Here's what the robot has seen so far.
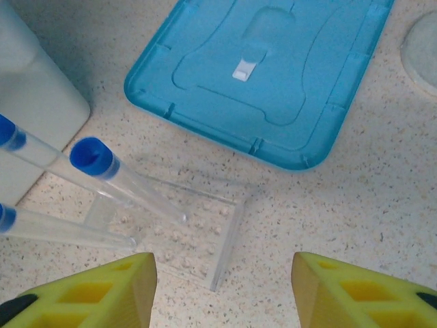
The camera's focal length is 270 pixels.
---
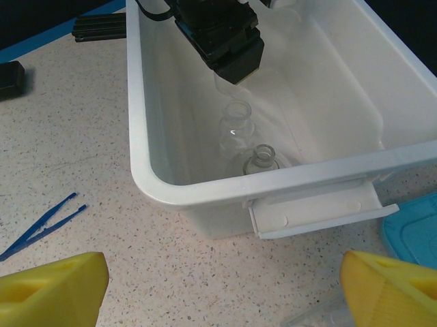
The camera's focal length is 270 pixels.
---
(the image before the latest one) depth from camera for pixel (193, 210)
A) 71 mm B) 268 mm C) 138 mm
B
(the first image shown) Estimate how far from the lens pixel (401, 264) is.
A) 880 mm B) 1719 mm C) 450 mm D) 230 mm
D
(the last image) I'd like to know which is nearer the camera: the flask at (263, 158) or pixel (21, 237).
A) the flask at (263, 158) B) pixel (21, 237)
A
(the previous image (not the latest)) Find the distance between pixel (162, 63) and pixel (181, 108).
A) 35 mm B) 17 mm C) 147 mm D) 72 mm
D
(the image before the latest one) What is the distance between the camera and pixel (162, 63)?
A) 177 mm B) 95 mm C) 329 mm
C
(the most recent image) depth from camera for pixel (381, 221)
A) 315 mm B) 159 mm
A
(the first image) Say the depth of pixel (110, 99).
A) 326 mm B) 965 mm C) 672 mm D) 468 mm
A
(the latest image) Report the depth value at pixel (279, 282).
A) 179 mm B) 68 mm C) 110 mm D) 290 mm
D
